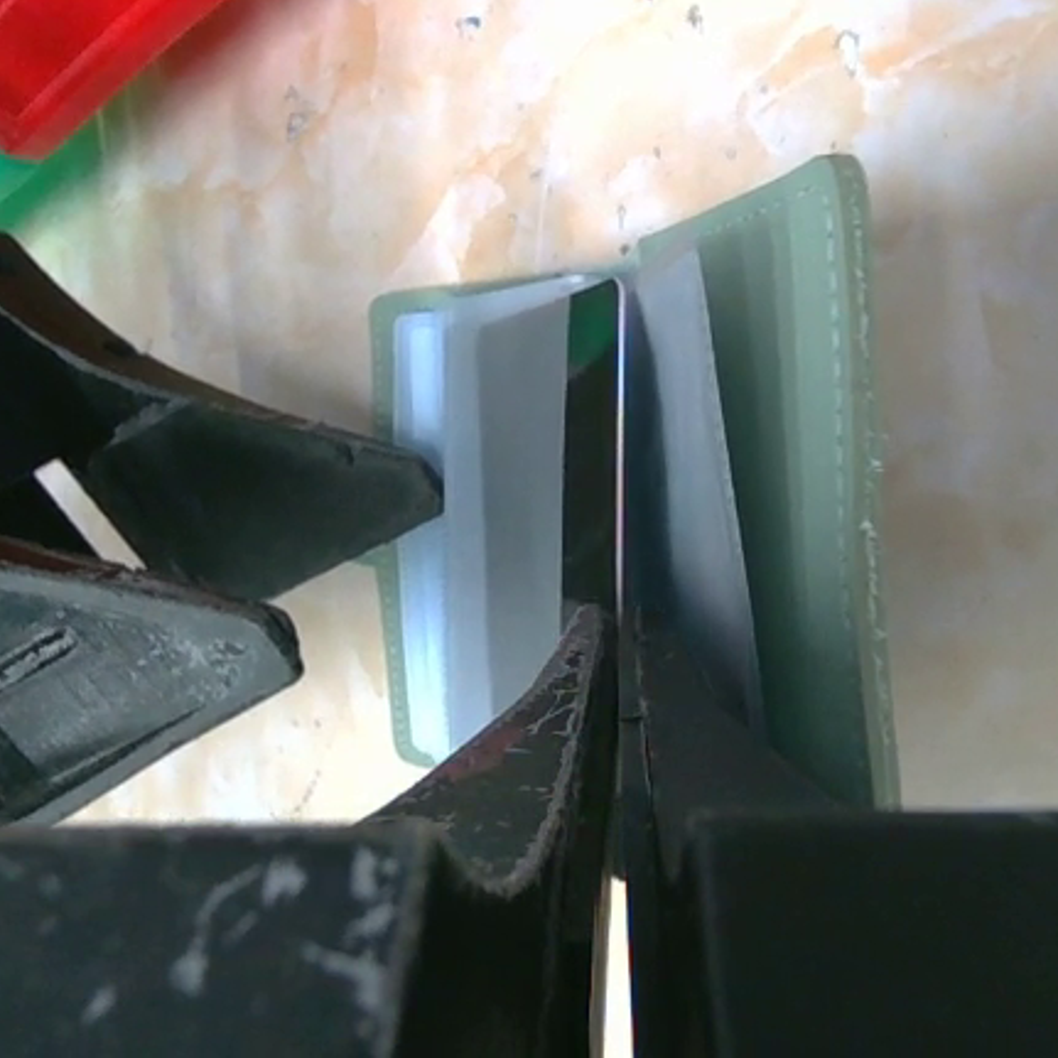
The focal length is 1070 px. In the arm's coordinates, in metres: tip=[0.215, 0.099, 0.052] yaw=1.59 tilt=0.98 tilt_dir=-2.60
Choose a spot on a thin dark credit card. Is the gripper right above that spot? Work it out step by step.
Thin dark credit card: at (600, 433)
Spot straight below the gripper: (775, 583)
Gap right in the image ≈ -0.001 m
Gap up in the image ≈ 0.027 m
Image right, in the arm's axes = (cos(yaw), sin(yaw)) = (cos(1.59), sin(1.59)) = (-0.019, 1.000)
Image up, in the arm's axes = (-sin(yaw), cos(yaw)) = (-1.000, -0.019)
Move = gap right × image right + gap up × image up = -0.001 × (-0.019, 1.000) + 0.027 × (-1.000, -0.019) = (-0.027, -0.002) m
Goal = tip + move = (0.215, 0.099) + (-0.027, -0.002) = (0.188, 0.097) m
Distance to move = √((-0.027)² + (-0.002)²) = 0.027 m
Lined up (within 0.02 m)? 0.027 ≥ 0.02, so no
